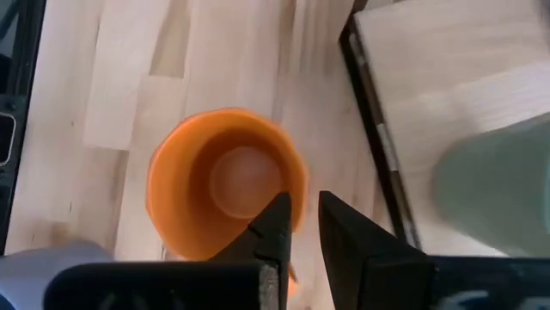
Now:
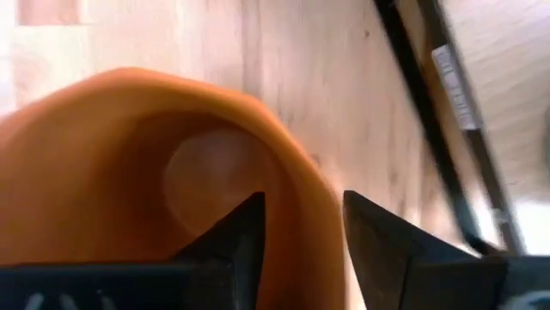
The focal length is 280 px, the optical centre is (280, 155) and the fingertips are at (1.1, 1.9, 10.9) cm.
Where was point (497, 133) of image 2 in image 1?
[407, 174]
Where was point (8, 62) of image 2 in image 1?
[135, 93]
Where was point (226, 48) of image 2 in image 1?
[263, 106]
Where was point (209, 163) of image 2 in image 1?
[244, 169]
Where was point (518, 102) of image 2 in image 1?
[420, 159]
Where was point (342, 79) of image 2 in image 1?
[329, 135]
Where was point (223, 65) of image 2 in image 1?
[260, 114]
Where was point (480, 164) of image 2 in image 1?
[400, 192]
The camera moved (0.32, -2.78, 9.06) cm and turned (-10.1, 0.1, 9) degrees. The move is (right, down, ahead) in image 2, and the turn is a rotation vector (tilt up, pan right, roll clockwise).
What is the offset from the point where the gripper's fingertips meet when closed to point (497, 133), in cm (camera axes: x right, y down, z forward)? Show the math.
Match in image 1: (407, 174)
Lens distortion: small
Without the rotation = (407, 174) rotated by (10.1, -0.1, -9) degrees = (405, 104)
Disparity in x = 405 - 497 = -92 px
Pixels from centre = 405 - 280 = 125 px
Depth = (focal length * move right - pixels from centre * move ahead) / disparity = (280 * 0.32 - 125 * 9.06) / (-92) = (89.6 - 1132.5) / (-92) = -1042.9 / (-92) = 11.3 cm
Right of the camera = (x - centre x) * depth / focal length = (497 - 280) * 11.3 / 280 = 8.8 cm
Down from the camera = (y - centre y) * depth / focal length = (133 - 155) * 11.3 / 280 = -0.9 cm
Offset = (right, down, depth) - fingertips = (8.8, -0.9, 11.3) - (1.1, 1.9, 10.9) = (7.7, -2.8, 0.4) cm
Between the fingers? no
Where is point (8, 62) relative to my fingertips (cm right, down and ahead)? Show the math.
Match in image 1: (135, 93)
Lens distortion: small
Without the rotation = (135, 93) rotated by (10.1, -0.1, -9) degrees = (115, 64)
Disparity in x = 115 - 8 = 107 px
Pixels from centre = 115 - 280 = -165 px
Depth = (focal length * move right - pixels from centre * move ahead) / disparity = (280 * 0.32 - (-165) * 9.06) / 107 = (89.6 - (-1494.9)) / 107 = 1584.5 / 107 = 14.8 cm
Right of the camera: about -14.6 cm
Down from the camera: about -5.0 cm
Offset = (right, down, depth) - fingertips = (-14.6, -5.0, 14.8) - (1.1, 1.9, 10.9) = (-15.7, -6.9, 3.9) cm
Between the fingers? no
